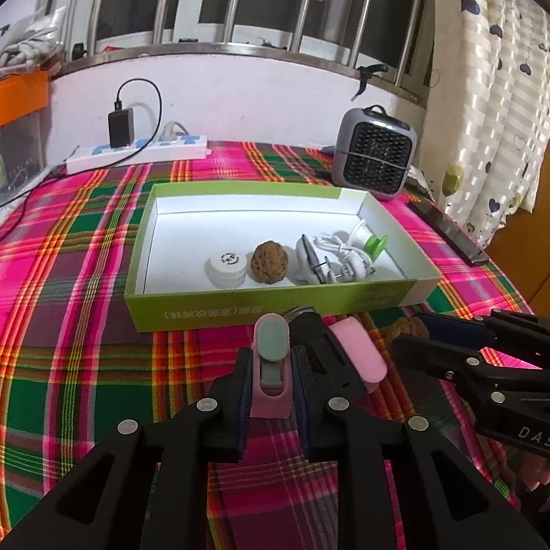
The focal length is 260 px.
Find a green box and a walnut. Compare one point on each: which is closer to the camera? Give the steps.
Green box: at (193, 203), depth ~ 24.2 cm
Walnut: at (269, 260), depth ~ 18.0 cm
Depths: 18.0 < 24.2
Closer: walnut
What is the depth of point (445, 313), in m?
0.21
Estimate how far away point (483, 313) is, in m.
0.22
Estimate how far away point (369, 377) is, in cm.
13.2
